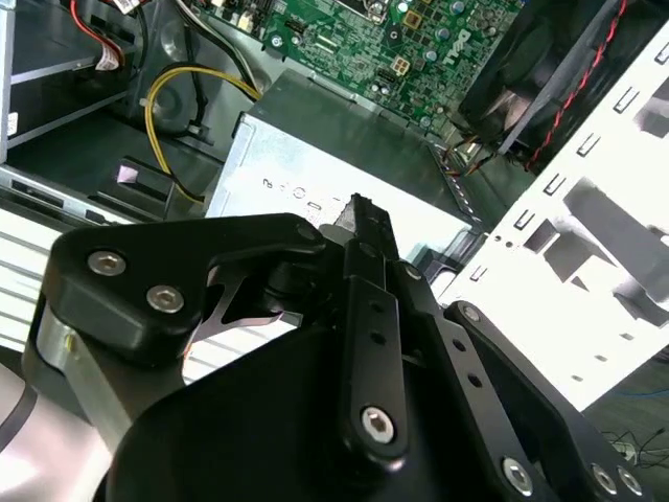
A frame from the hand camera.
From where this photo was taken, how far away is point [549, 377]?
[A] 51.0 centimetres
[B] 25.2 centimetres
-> [A] 51.0 centimetres
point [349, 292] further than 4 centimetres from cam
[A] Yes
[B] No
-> [A] Yes
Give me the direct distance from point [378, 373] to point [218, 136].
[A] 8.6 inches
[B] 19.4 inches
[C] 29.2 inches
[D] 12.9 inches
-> [D] 12.9 inches
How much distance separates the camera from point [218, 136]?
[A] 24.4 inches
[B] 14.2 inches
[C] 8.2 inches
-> [B] 14.2 inches
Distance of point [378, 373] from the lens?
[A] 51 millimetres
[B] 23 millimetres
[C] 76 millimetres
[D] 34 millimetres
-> [C] 76 millimetres
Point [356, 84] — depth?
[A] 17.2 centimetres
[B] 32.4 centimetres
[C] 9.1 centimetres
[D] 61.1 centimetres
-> [B] 32.4 centimetres
